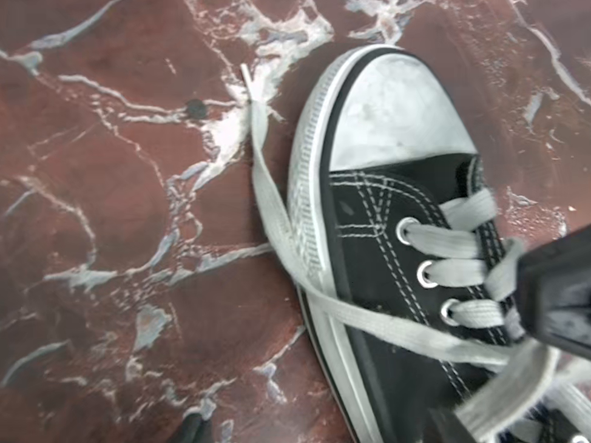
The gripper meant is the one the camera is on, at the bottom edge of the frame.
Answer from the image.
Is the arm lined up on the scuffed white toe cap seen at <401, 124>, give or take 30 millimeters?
no
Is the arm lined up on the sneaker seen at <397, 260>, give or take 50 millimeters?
yes
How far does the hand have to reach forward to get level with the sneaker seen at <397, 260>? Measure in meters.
0.063 meters along the approach axis.
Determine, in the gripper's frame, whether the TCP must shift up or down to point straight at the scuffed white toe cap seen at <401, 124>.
It's up.
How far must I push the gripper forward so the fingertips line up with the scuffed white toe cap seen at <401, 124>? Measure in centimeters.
9.1 centimeters forward.
